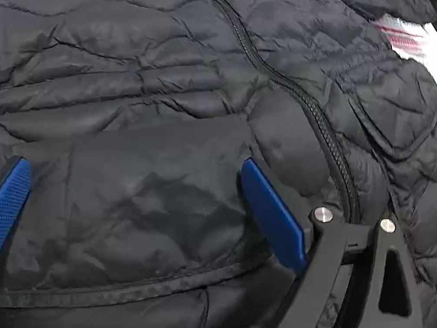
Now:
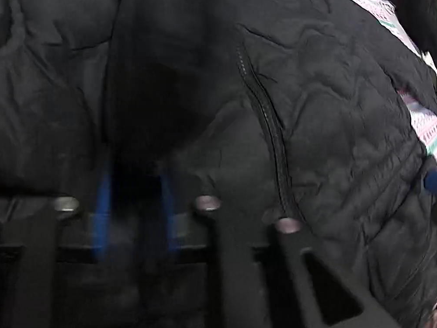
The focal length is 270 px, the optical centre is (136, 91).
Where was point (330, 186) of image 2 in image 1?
[293, 53]
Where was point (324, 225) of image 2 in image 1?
[287, 70]
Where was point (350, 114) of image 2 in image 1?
[308, 20]
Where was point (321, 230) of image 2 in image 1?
[285, 71]
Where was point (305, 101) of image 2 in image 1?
[262, 6]
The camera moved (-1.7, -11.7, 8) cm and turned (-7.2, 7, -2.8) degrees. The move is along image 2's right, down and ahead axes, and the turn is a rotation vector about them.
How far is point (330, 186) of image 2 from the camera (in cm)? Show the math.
Same point in image 1: (293, 53)
Lens distortion: too large to triangulate
Estimated depth ≈ 13.6 cm
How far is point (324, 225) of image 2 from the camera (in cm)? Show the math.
Same point in image 1: (287, 70)
Lens distortion: too large to triangulate
Estimated depth ≈ 11.9 cm
